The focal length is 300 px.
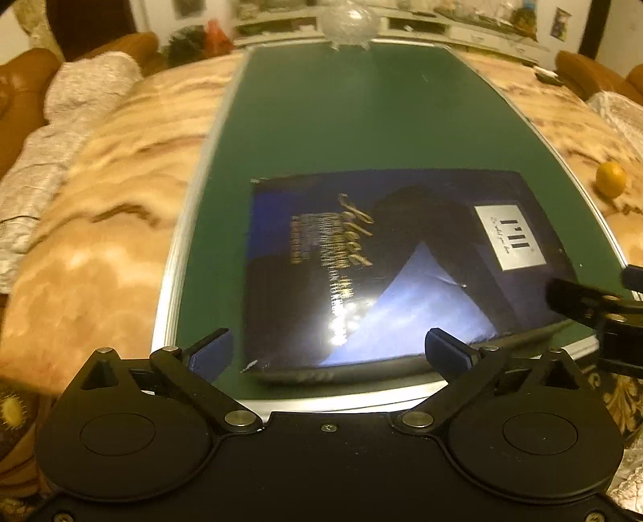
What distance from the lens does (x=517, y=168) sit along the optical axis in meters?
0.371

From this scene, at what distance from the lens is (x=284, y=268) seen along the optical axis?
210 millimetres

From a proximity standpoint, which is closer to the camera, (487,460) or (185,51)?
(487,460)

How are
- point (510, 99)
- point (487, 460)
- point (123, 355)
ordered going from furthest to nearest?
point (510, 99), point (123, 355), point (487, 460)

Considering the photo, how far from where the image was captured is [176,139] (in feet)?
1.453

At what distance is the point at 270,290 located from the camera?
20.2 cm

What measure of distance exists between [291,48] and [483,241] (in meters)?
0.731

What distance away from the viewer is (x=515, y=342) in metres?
0.199

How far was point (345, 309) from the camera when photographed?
7.58 inches

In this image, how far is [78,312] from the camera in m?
0.266

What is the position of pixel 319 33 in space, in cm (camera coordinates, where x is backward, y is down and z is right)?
(-159.6, -150.9, -6.1)

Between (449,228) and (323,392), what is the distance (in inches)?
6.46

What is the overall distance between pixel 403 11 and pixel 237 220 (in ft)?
7.345

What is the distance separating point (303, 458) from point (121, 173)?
0.527 m

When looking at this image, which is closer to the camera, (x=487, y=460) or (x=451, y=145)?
(x=487, y=460)

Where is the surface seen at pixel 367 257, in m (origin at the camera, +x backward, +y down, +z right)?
(-0.213, -0.001, 0.028)

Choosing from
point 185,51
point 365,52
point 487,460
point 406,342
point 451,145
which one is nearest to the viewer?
point 487,460

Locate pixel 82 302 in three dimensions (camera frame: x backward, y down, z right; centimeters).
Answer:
(-27.3, 5.3, -30.0)

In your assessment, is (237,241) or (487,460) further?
(237,241)

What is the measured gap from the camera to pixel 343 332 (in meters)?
0.184

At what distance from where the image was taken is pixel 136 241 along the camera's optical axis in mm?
321

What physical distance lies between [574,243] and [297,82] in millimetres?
544

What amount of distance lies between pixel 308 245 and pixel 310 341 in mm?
72
